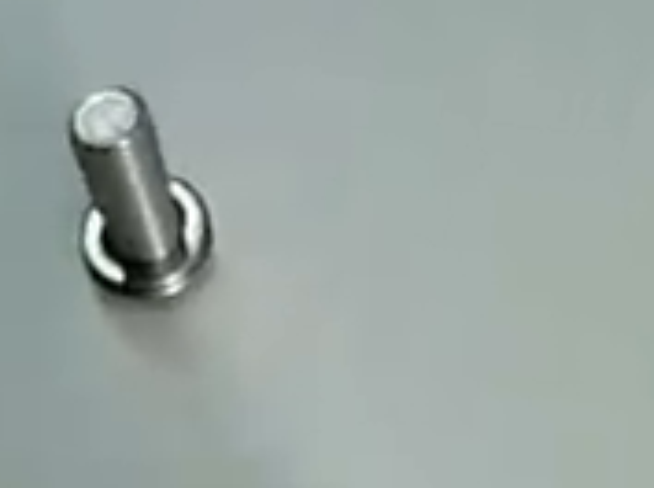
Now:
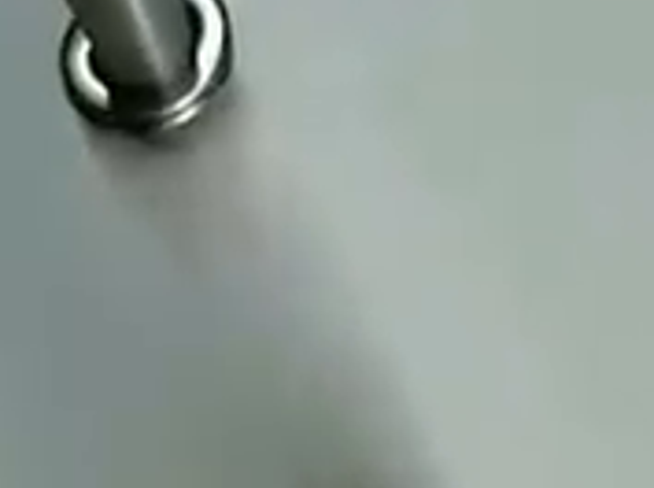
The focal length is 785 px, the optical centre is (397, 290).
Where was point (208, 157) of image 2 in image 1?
[202, 315]
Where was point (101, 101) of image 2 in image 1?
[113, 272]
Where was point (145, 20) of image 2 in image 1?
[150, 212]
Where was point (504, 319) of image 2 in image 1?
[441, 424]
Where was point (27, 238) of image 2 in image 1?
[56, 386]
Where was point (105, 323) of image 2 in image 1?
[126, 450]
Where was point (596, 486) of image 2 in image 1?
out of view
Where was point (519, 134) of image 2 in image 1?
[439, 280]
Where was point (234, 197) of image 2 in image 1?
[222, 346]
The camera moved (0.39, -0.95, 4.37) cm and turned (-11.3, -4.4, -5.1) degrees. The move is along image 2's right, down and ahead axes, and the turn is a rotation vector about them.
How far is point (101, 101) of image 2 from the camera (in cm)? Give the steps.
Same point in image 1: (113, 272)
Lens distortion: too large to triangulate
Depth by eye ≈ 14.6 cm
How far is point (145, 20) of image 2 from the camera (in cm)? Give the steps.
Same point in image 1: (150, 212)
Lens distortion: too large to triangulate
Depth by eye ≈ 12.7 cm
